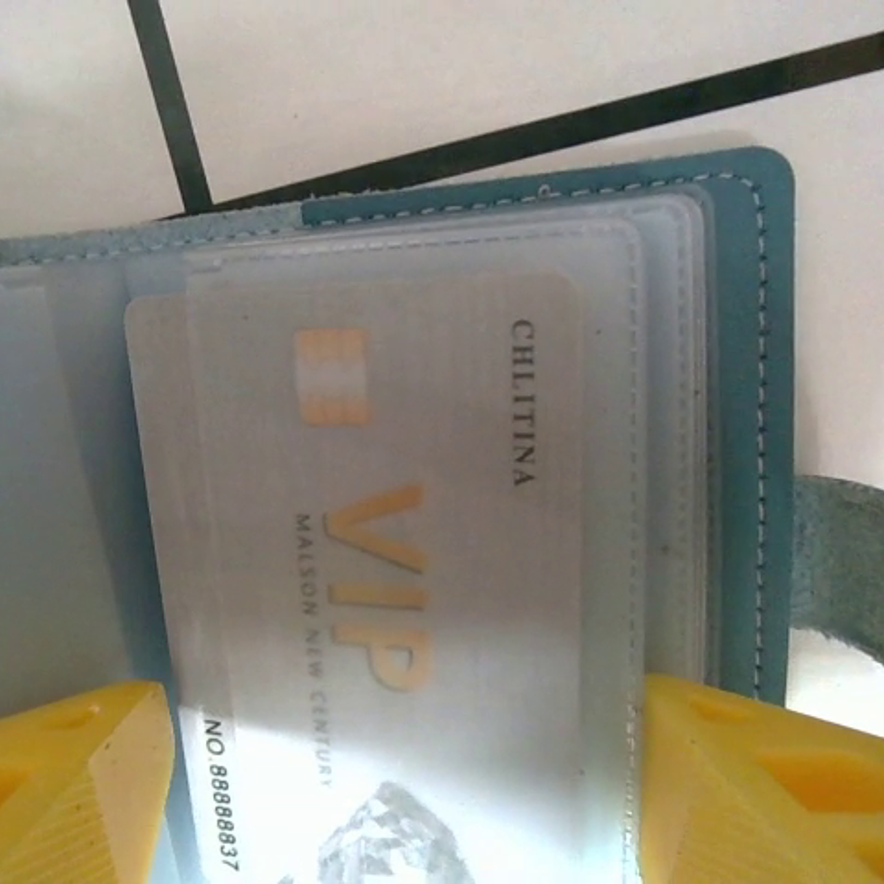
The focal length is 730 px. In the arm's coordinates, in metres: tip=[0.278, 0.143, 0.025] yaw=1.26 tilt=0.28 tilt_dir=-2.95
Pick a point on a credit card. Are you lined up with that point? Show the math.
Credit card: at (395, 610)
Where the gripper would land: (391, 718)
Error right in the picture ≈ 0.002 m
Error up in the picture ≈ 0.017 m
Picture right, in the arm's axes = (cos(yaw), sin(yaw)) = (cos(1.26), sin(1.26)) = (0.306, 0.952)
Picture up, in the arm's axes = (-sin(yaw), cos(yaw)) = (-0.952, 0.306)
Move = error right × picture right + error up × picture up = 0.002 × (0.306, 0.952) + 0.017 × (-0.952, 0.306) = (-0.016, 0.007) m
New position = tip + move = (0.278, 0.143) + (-0.016, 0.007) = (0.262, 0.150) m
Distance to move = √((-0.016)² + 0.007²) = 0.017 m
Lined up (within 0.02 m)? 0.017 < 0.02, so yes
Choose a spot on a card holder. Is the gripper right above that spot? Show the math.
Card holder: at (748, 407)
Where the gripper would land: (391, 718)
Error right in the picture ≈ 0.042 m
Error up in the picture ≈ 0.040 m
Picture right, in the arm's axes = (cos(yaw), sin(yaw)) = (cos(1.26), sin(1.26)) = (0.306, 0.952)
Picture up, in the arm's axes = (-sin(yaw), cos(yaw)) = (-0.952, 0.306)
Move = error right × picture right + error up × picture up = 0.042 × (0.306, 0.952) + 0.040 × (-0.952, 0.306) = (-0.025, 0.052) m
New position = tip + move = (0.278, 0.143) + (-0.025, 0.052) = (0.253, 0.195) m
Distance to move = √((-0.025)² + 0.052²) = 0.058 m
Lined up (within 0.02 m)? 0.058 ≥ 0.02, so no
